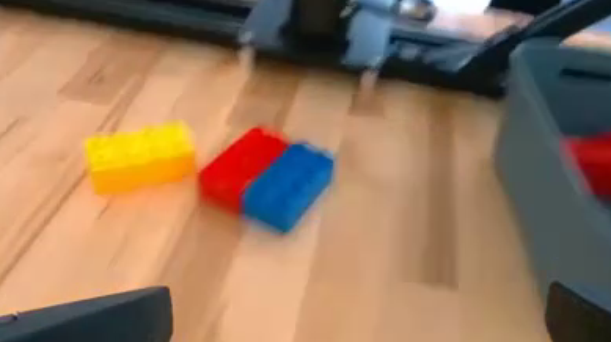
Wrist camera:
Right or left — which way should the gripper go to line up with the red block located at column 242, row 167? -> Left.
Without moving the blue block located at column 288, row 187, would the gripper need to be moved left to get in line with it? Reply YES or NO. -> YES.
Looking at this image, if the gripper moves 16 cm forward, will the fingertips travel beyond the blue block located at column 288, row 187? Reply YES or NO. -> NO.
